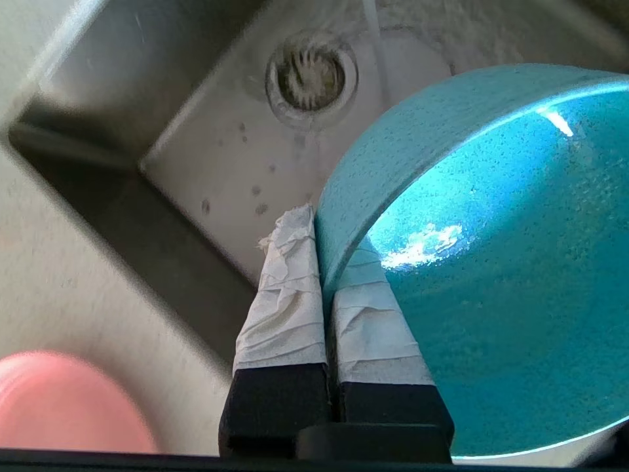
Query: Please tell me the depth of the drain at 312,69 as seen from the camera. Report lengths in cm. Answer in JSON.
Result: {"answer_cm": 51.4}
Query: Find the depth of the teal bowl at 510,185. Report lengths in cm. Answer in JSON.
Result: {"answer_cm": 14.7}
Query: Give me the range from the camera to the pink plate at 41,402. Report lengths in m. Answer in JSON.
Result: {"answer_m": 0.348}
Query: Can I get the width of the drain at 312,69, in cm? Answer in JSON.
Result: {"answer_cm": 11.0}
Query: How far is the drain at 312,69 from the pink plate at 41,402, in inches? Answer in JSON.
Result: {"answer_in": 17.5}
